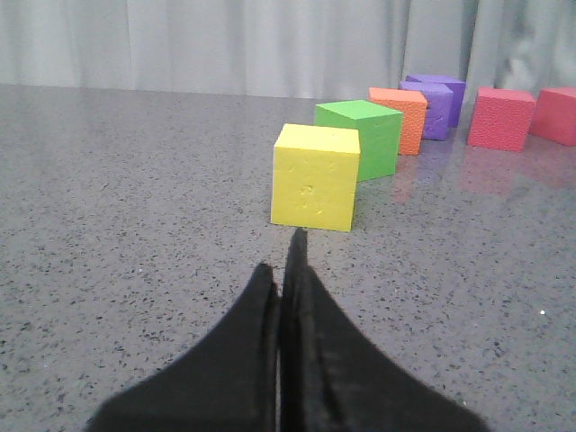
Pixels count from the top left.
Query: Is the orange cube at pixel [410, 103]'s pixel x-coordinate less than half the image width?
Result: No.
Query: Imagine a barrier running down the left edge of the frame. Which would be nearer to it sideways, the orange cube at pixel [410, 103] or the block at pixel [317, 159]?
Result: The block.
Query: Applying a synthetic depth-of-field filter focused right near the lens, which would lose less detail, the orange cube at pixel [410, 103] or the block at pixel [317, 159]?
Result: The block.
